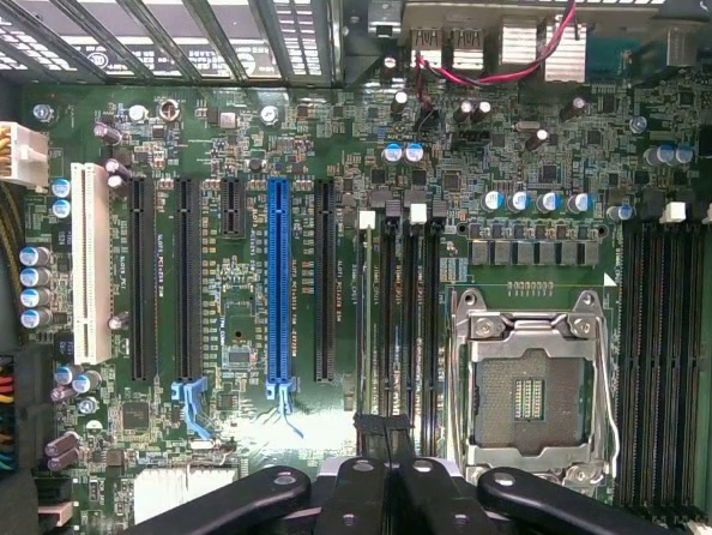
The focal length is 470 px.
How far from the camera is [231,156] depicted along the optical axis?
21.6 cm

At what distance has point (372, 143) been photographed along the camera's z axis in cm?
21.8

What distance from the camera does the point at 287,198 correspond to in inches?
8.25

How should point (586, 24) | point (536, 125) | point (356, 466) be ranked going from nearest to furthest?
1. point (356, 466)
2. point (586, 24)
3. point (536, 125)

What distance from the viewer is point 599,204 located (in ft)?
0.722

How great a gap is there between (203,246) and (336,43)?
10.5 centimetres

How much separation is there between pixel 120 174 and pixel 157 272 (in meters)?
0.045

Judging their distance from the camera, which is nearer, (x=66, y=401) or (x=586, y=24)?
(x=586, y=24)

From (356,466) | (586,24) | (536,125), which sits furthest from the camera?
(536,125)

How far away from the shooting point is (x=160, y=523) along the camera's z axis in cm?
8.2

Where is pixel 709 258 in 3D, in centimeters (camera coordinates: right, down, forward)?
(16.9, -0.4, 22.0)

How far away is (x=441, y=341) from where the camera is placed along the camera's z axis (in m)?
0.218

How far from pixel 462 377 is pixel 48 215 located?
7.98 inches

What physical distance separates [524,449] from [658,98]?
0.177 m

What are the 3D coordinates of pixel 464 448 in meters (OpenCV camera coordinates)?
(0.051, 0.085, 0.218)

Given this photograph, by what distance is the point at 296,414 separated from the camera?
21.8 cm

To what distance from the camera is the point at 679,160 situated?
21.3 centimetres

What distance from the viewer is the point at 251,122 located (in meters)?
0.216

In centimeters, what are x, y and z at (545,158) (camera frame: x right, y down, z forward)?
(8.9, -5.1, 22.0)

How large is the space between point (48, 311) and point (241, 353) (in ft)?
0.291

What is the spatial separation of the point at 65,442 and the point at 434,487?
0.617 feet

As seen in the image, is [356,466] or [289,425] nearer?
[356,466]
